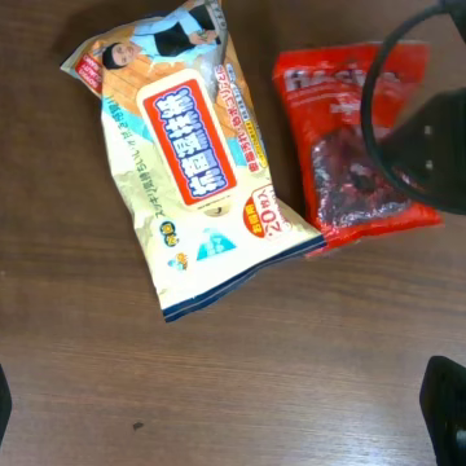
Q: Measure how far the red candy bag @ (356,207) is from the gripper's fingertips. (in millimetres)
A: around 254 mm
